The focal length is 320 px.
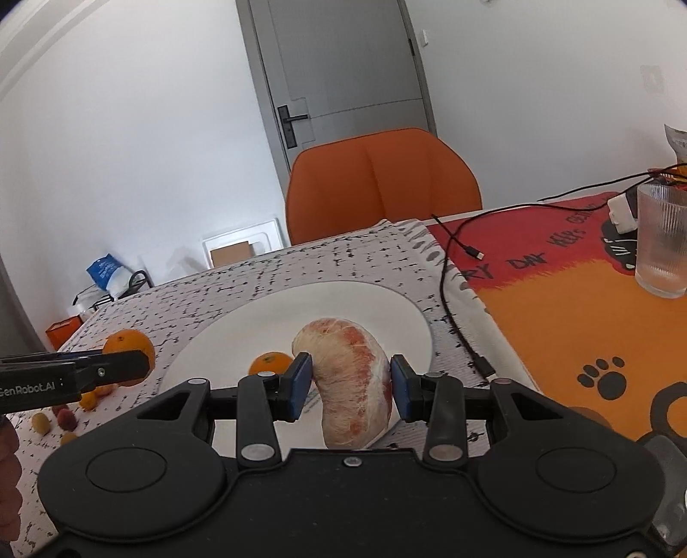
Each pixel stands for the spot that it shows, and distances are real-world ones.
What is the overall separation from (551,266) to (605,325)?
11.7 centimetres

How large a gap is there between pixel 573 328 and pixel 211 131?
70.49 inches

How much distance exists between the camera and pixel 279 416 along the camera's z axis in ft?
0.299

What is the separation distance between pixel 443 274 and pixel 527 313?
0.095 meters

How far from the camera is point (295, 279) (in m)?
0.409

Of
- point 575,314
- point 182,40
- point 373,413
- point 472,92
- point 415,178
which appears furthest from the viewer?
point 182,40

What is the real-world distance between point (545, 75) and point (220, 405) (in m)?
0.972

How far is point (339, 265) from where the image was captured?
41.8 cm

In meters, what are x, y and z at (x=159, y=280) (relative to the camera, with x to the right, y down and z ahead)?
(-1.231, -0.020, 1.787)

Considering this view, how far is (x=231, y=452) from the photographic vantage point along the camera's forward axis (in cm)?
16.3

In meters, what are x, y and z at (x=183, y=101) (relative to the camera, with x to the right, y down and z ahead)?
(-0.927, -1.005, 1.374)

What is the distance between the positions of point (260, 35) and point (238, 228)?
1.107 meters

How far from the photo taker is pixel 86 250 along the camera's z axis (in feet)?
5.364

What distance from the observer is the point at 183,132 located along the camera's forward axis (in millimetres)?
1450

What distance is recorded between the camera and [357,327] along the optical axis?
0.154 meters

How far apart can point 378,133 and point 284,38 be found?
3.576 ft

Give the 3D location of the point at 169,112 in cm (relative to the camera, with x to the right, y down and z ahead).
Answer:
(-102.3, -95.6, 138.8)

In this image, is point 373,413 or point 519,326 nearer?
point 373,413

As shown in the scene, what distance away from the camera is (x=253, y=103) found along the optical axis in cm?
143.4

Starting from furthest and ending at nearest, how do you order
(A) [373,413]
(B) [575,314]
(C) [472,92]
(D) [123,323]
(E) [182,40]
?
1. (E) [182,40]
2. (C) [472,92]
3. (D) [123,323]
4. (B) [575,314]
5. (A) [373,413]

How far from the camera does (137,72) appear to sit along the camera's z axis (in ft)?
4.059

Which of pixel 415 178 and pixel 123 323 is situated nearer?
pixel 123 323

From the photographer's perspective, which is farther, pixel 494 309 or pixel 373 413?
pixel 494 309
